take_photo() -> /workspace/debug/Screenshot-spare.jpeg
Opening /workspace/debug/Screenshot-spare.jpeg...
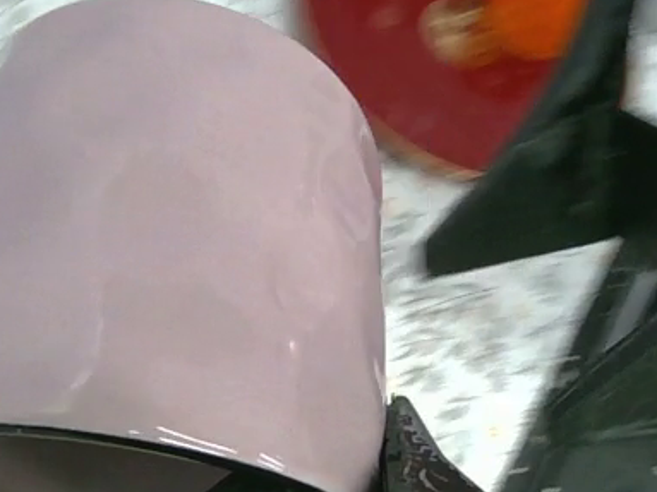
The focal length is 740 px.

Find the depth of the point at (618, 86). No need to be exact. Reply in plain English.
From where the picture was taken, the point at (618, 86) is about 0.25 meters away.
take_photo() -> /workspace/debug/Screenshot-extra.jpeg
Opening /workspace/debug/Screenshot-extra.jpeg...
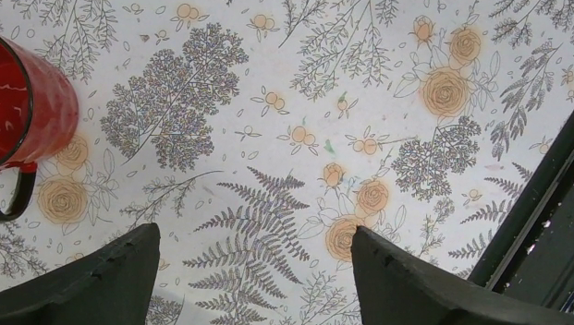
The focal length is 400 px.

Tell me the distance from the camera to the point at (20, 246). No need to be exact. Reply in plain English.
The point at (20, 246) appears at a camera distance of 0.30 meters.
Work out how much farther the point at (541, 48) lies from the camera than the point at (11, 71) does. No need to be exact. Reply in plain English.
Seen from the camera, the point at (541, 48) lies further off than the point at (11, 71) by about 0.07 meters.
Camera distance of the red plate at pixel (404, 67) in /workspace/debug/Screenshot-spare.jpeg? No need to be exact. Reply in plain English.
The depth of the red plate at pixel (404, 67) in /workspace/debug/Screenshot-spare.jpeg is 0.61 meters.
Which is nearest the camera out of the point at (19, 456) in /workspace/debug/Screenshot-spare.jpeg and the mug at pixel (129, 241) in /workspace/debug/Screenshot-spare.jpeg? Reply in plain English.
Of the two, the point at (19, 456) in /workspace/debug/Screenshot-spare.jpeg and the mug at pixel (129, 241) in /workspace/debug/Screenshot-spare.jpeg, the one nearest the camera is the mug at pixel (129, 241) in /workspace/debug/Screenshot-spare.jpeg.
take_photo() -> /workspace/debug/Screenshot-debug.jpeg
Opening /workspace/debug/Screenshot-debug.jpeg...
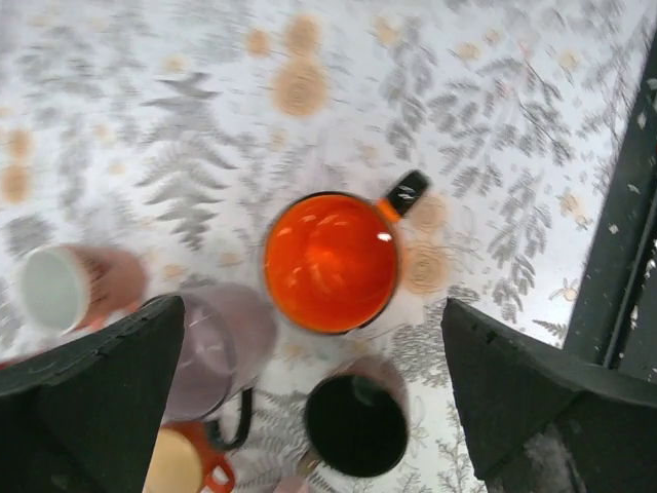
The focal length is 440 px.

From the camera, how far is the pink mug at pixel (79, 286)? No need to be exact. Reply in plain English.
The distance from the camera to the pink mug at pixel (79, 286) is 0.32 meters.
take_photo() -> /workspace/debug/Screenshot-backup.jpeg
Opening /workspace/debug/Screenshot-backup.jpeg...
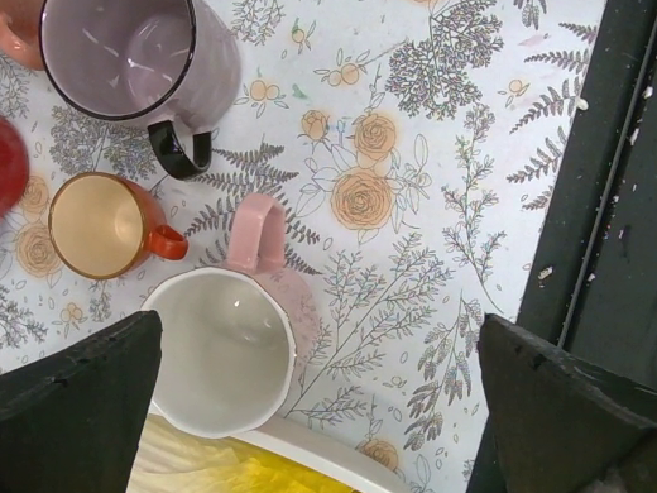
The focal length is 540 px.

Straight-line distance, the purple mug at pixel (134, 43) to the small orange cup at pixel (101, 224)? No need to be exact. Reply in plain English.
A string stretched from the purple mug at pixel (134, 43) to the small orange cup at pixel (101, 224) would measure 0.13 meters.
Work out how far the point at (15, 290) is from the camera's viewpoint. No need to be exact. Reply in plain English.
The picture puts the point at (15, 290) at a depth of 0.40 meters.
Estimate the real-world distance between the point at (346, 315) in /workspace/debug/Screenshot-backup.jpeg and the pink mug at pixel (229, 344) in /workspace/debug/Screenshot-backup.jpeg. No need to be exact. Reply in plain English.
The direct distance between the point at (346, 315) in /workspace/debug/Screenshot-backup.jpeg and the pink mug at pixel (229, 344) in /workspace/debug/Screenshot-backup.jpeg works out to 0.08 meters.
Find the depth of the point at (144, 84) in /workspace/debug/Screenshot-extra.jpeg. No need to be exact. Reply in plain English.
From where the picture was taken, the point at (144, 84) in /workspace/debug/Screenshot-extra.jpeg is about 0.31 meters away.
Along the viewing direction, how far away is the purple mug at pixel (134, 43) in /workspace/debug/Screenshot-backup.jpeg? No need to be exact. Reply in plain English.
The distance between the lens and the purple mug at pixel (134, 43) in /workspace/debug/Screenshot-backup.jpeg is 0.36 meters.
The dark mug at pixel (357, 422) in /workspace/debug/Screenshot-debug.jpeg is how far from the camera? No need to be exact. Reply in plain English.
The camera sees the dark mug at pixel (357, 422) in /workspace/debug/Screenshot-debug.jpeg at a depth of 0.33 meters.
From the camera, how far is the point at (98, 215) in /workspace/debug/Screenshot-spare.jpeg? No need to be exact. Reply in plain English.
The estimated depth of the point at (98, 215) in /workspace/debug/Screenshot-spare.jpeg from the camera is 0.10 meters.
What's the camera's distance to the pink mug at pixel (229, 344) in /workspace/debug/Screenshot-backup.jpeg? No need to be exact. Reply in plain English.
Along the camera's viewing axis, the pink mug at pixel (229, 344) in /workspace/debug/Screenshot-backup.jpeg is 0.36 meters out.
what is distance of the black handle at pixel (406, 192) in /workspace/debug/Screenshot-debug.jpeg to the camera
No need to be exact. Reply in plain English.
From the look of it, the black handle at pixel (406, 192) in /workspace/debug/Screenshot-debug.jpeg is 0.32 meters from the camera.
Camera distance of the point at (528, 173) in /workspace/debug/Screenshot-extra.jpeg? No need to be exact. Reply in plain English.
Relative to the camera, the point at (528, 173) in /workspace/debug/Screenshot-extra.jpeg sits at a depth of 0.36 meters.
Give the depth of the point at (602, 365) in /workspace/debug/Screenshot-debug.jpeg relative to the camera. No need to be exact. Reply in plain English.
The picture puts the point at (602, 365) in /workspace/debug/Screenshot-debug.jpeg at a depth of 0.31 meters.
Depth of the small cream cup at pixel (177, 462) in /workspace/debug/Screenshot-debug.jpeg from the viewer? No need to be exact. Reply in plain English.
The depth of the small cream cup at pixel (177, 462) in /workspace/debug/Screenshot-debug.jpeg is 0.34 meters.
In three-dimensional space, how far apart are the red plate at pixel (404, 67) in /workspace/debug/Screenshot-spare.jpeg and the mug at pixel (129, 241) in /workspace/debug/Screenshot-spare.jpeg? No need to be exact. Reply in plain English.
Taking depth into account, the red plate at pixel (404, 67) in /workspace/debug/Screenshot-spare.jpeg and the mug at pixel (129, 241) in /workspace/debug/Screenshot-spare.jpeg are 0.54 meters apart.
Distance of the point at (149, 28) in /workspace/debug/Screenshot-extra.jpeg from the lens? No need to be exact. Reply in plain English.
Along the camera's viewing axis, the point at (149, 28) in /workspace/debug/Screenshot-extra.jpeg is 0.31 meters out.
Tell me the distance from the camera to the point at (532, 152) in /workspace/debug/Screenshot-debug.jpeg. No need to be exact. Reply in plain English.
From where the picture was taken, the point at (532, 152) in /workspace/debug/Screenshot-debug.jpeg is about 0.32 meters away.
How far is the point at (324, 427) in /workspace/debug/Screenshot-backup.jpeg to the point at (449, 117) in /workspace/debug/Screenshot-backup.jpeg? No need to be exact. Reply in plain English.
The distance from the point at (324, 427) in /workspace/debug/Screenshot-backup.jpeg to the point at (449, 117) in /workspace/debug/Screenshot-backup.jpeg is 0.22 meters.
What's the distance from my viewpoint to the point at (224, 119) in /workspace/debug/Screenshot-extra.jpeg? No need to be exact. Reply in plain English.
The picture puts the point at (224, 119) in /workspace/debug/Screenshot-extra.jpeg at a depth of 0.32 meters.
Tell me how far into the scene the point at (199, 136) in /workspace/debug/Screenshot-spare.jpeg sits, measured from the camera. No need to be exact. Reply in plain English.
The depth of the point at (199, 136) in /workspace/debug/Screenshot-spare.jpeg is 0.11 meters.
